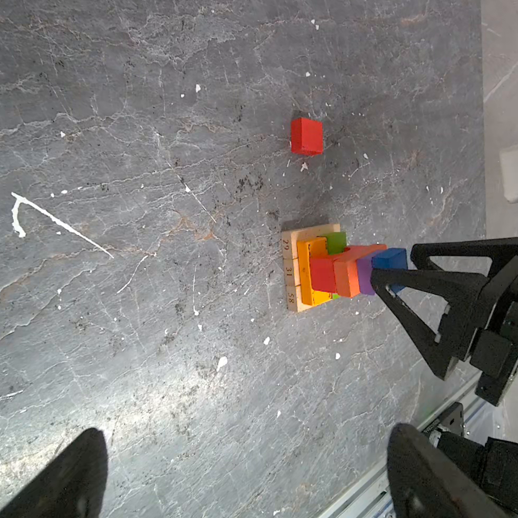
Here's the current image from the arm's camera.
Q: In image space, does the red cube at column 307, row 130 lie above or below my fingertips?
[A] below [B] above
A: [B]
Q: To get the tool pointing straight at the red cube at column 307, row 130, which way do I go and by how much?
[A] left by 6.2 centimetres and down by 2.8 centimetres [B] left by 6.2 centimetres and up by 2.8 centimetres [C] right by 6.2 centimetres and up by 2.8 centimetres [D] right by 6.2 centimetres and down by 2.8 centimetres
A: [C]
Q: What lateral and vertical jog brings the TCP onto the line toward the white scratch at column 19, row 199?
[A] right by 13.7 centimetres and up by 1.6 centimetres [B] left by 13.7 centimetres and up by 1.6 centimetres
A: [B]
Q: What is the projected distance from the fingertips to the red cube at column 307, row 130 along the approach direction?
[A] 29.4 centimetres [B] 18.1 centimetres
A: [A]
